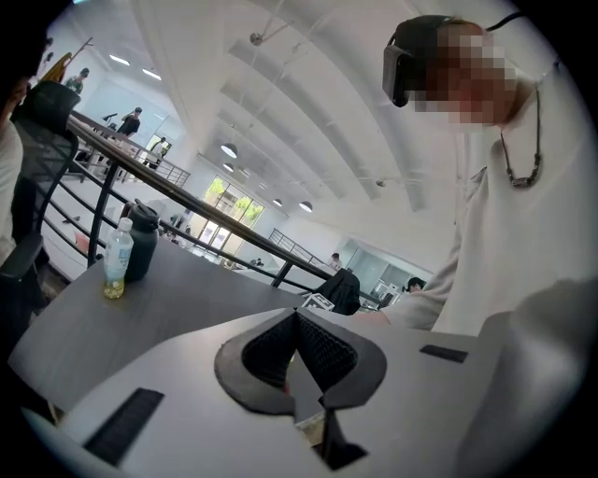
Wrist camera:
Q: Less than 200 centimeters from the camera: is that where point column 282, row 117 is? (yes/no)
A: no
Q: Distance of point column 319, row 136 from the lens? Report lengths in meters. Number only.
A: 2.784
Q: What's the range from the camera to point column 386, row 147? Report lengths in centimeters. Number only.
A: 228.4
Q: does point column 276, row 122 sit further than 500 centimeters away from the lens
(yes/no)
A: no
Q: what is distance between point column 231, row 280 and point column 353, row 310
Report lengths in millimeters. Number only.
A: 1171
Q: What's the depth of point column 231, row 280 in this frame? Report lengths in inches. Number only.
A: 28.7
